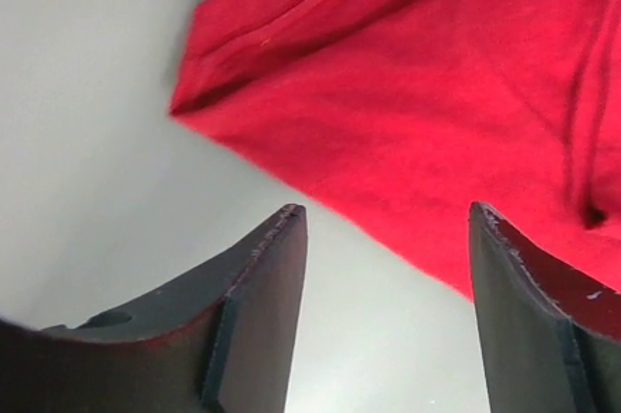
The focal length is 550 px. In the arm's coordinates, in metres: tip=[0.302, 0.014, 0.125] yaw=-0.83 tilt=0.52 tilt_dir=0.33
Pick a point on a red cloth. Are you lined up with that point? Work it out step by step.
Red cloth: pixel (554, 16)
Spot straight below the gripper: (336, 103)
Offset right in the image ≈ 0.099 m
Offset up in the image ≈ 0.034 m
Image right, in the arm's axes = (cos(yaw), sin(yaw)) = (cos(-0.83), sin(-0.83)) = (0.675, -0.738)
Image up, in the arm's axes = (-sin(yaw), cos(yaw)) = (0.738, 0.675)
Move = offset right * image right + offset up * image up = 0.099 * (0.675, -0.738) + 0.034 * (0.738, 0.675) = (0.092, -0.050) m
New position = tip + move = (0.302, 0.014) + (0.092, -0.050) = (0.394, -0.036) m
Length of the move = sqrt(0.092^2 + (-0.050)^2) = 0.105 m
Lined up (within 0.02 m)? 0.105 >= 0.02, so no
